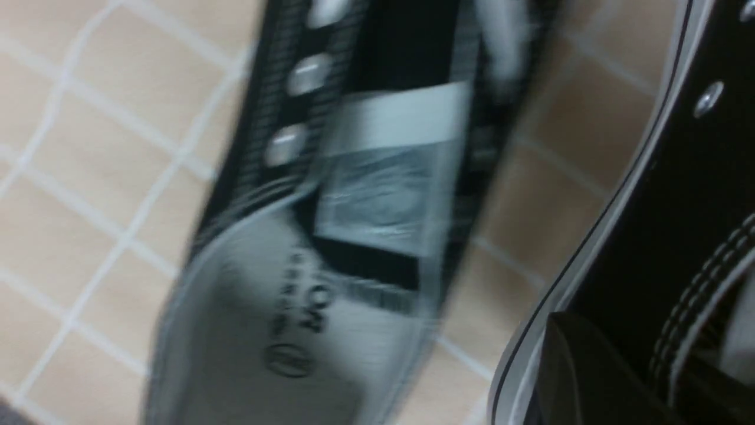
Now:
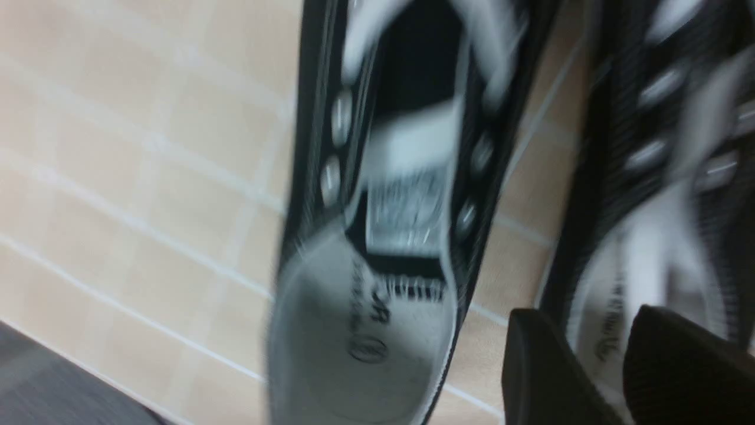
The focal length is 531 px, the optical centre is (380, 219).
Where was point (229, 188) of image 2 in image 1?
[150, 143]
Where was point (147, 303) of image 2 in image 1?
[23, 263]
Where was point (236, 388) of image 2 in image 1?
[115, 381]
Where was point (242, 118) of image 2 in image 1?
[180, 66]
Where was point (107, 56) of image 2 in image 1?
out of view
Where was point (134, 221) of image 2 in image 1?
[25, 163]
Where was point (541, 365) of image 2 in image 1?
on the gripper
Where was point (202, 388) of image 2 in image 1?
[72, 375]
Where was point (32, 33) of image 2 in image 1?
out of view
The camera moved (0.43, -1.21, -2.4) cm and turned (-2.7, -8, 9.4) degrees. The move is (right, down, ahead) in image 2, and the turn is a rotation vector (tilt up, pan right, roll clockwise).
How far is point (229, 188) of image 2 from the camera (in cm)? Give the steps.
Same point in image 1: (150, 143)
Lens distortion: small
With the camera's turn undone = (150, 143) rotated by (2.7, 8, -9.4) degrees = (221, 153)
Disparity in y = 153 - 188 = -35 px
Pixels from centre = 153 - 219 = -66 px
Depth = (focal length × move down - pixels from centre × move ahead) / disparity = (531 × (-1.21) - (-66) × (-2.4)) / (-35) = (-642.51 - 158.4) / (-35) = -800.91 / (-35) = 22.9 cm
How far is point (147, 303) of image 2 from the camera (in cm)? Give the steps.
Same point in image 1: (23, 263)
Lens distortion: small
With the camera's turn undone = (23, 263) rotated by (2.7, 8, -9.4) degrees = (132, 283)
Disparity in y = 283 - 303 = -20 px
Pixels from centre = 283 - 219 = 64 px
Depth = (focal length × move down - pixels from centre × move ahead) / disparity = (531 × (-1.21) - 64 × (-2.4)) / (-20) = (-642.51 - (-153.6)) / (-20) = -488.91 / (-20) = 24.4 cm
